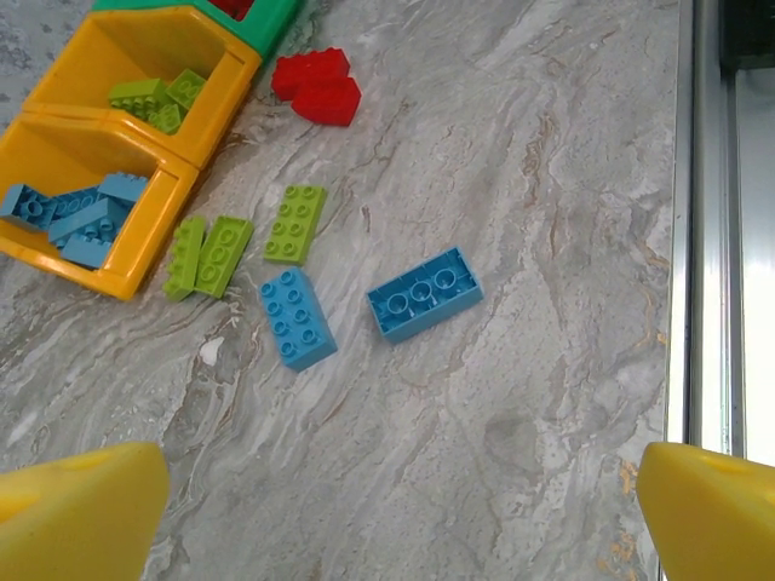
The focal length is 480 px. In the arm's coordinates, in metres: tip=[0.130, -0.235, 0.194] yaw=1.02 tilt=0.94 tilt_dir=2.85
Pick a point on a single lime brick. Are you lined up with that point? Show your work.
Single lime brick: at (296, 222)
Where the gripper would land if lowered straight down: (516, 499)
Error right in the picture ≈ -0.137 m
Error up in the picture ≈ 0.188 m
Picture right, in the arm's axes = (cos(yaw), sin(yaw)) = (cos(1.02), sin(1.02)) = (0.523, 0.852)
Picture up, in the arm's axes = (-sin(yaw), cos(yaw)) = (-0.852, 0.523)
Move = error right × picture right + error up × picture up = -0.137 × (0.523, 0.852) + 0.188 × (-0.852, 0.523) = (-0.232, -0.018) m
Goal = tip + move = (0.130, -0.235) + (-0.232, -0.018) = (-0.102, -0.253) m
Length of the move = √((-0.232)² + (-0.018)²) = 0.233 m
Lined up (within 0.02 m)? 0.233 ≥ 0.02, so no
